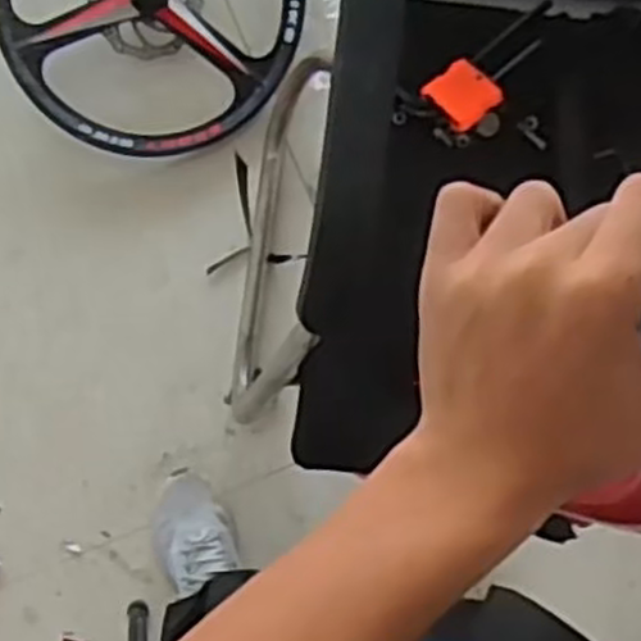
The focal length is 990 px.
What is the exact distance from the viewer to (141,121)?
52.10 inches

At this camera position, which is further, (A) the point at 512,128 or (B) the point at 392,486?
(A) the point at 512,128

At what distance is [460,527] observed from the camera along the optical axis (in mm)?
341

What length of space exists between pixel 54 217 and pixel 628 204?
1047mm

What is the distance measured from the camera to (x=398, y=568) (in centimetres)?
32.9

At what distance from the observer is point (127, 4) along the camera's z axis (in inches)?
51.14

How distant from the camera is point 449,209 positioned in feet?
1.24

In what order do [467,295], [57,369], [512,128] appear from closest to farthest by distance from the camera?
[467,295], [512,128], [57,369]

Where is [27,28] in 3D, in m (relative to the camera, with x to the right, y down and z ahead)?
(-0.380, -0.377, 1.263)

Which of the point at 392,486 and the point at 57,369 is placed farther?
the point at 57,369

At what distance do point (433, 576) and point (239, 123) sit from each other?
1.09 m

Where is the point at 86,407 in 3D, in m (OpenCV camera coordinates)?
(-0.316, 0.116, 1.300)

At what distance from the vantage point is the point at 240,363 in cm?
131.9

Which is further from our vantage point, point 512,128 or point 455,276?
point 512,128

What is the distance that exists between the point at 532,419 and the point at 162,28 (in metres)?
1.10

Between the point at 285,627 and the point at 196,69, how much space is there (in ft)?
3.66

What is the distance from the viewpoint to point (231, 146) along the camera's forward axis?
1.35 meters

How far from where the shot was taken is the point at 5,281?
4.223ft

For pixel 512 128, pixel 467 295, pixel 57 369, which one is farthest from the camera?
pixel 57 369

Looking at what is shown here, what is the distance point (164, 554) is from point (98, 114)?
587mm

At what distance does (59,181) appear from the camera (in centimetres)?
128.3

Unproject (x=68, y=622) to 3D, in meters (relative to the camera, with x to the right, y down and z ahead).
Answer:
(-0.342, 0.411, 1.290)

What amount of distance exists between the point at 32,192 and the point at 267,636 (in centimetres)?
107.5
